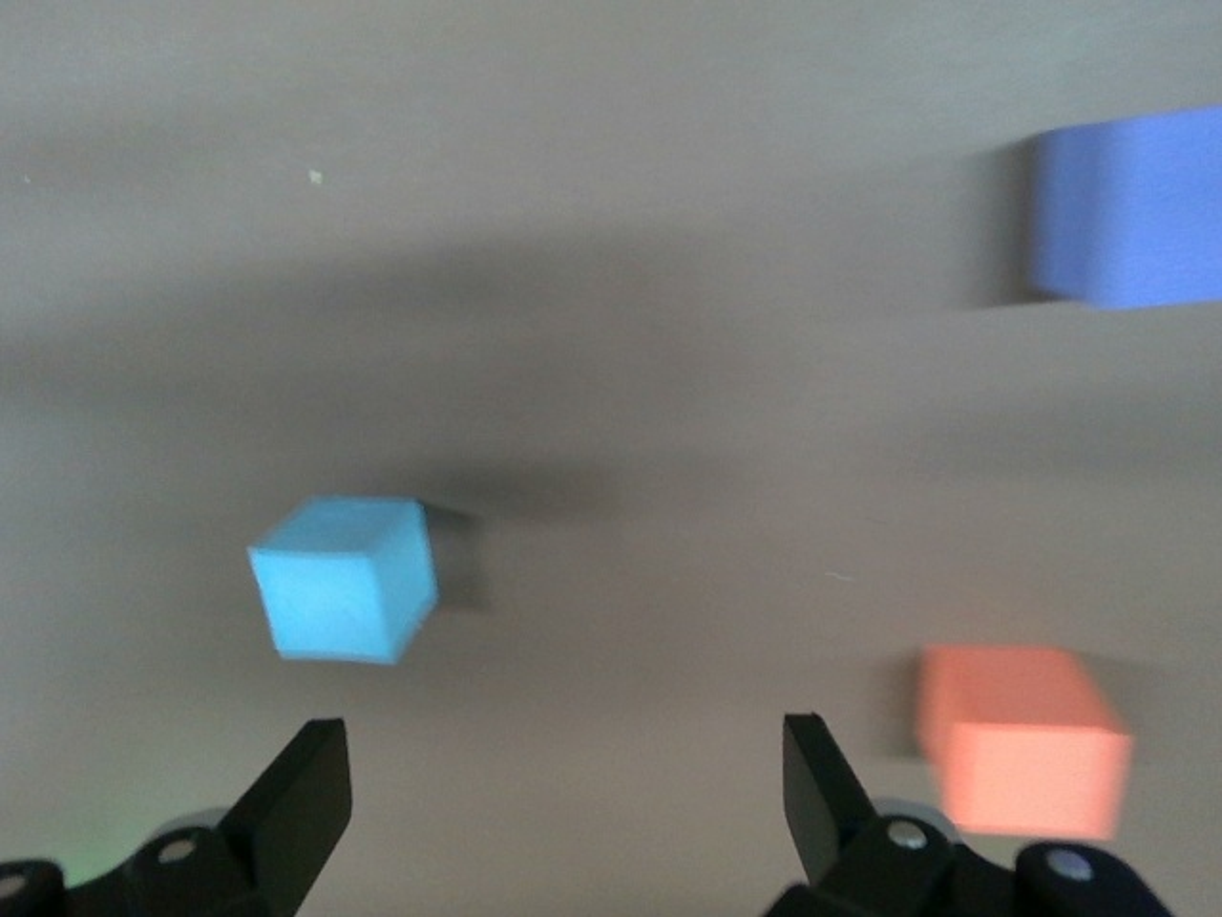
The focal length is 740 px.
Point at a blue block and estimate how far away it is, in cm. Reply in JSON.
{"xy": [346, 577], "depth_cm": 33.4}
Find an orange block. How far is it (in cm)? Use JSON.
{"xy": [1024, 744], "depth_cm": 31.5}
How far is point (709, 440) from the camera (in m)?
0.348
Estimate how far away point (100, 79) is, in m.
0.332
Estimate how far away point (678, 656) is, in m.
0.396
